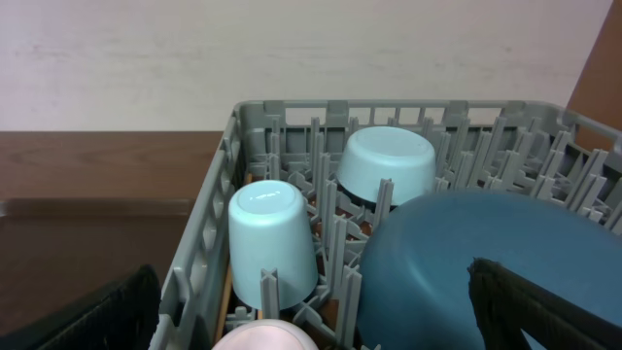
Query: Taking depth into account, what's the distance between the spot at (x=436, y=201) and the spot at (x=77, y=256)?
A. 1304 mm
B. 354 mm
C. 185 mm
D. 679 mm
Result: B. 354 mm
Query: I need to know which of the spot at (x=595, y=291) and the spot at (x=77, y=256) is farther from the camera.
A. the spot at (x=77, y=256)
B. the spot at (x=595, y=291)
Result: A. the spot at (x=77, y=256)
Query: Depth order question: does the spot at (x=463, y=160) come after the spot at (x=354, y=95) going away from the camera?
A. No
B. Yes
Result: A. No
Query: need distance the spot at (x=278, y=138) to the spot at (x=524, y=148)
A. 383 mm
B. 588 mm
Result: A. 383 mm
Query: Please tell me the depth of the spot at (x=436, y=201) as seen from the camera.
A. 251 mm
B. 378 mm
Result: A. 251 mm
